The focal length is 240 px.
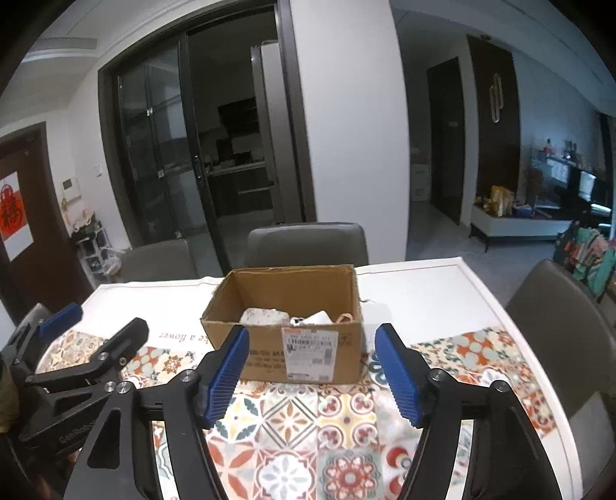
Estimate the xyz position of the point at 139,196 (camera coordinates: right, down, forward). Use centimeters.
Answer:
(-137.3, -54.7, 147.1)

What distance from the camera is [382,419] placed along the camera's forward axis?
0.293 m

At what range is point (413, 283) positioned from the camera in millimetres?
566

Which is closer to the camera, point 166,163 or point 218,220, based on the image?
point 166,163

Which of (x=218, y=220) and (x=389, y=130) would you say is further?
(x=218, y=220)

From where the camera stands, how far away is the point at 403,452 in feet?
0.783

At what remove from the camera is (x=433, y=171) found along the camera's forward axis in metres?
2.919

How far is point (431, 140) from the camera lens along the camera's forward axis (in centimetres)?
275.9

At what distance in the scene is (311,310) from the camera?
1.493 feet

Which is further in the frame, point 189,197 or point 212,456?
point 189,197

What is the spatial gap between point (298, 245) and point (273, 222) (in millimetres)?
2422

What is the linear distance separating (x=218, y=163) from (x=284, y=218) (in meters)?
2.423

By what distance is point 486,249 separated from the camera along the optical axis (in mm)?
1896

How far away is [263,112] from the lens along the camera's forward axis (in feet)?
4.293

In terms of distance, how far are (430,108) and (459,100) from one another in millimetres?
819

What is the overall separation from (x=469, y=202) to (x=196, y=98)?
3.921 m

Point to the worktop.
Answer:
[424,292]

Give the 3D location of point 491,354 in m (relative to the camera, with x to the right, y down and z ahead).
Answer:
(0.351, 0.173, 0.340)
